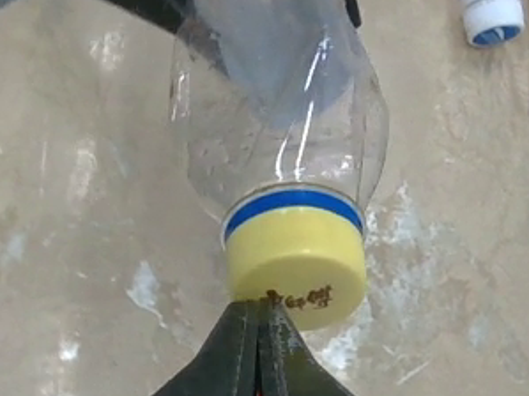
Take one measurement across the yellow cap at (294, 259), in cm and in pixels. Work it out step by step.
True size ≈ 2.7 cm
Endpoints: (229, 264), (363, 255)
Size in the image = √((363 − 229)² + (264 − 255)²) = 134 px
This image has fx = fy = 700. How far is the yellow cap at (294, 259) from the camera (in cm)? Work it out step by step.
Depth = focal length × true size ÷ size in the image = 700 × 2.7 ÷ 134 = 14.1 cm
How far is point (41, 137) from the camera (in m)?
0.36
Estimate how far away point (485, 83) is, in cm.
38.2
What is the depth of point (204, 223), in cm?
35.8
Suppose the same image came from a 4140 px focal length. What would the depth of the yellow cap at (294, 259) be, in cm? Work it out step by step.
Depth = focal length × true size ÷ size in the image = 4140 × 2.7 ÷ 134 = 83.4 cm
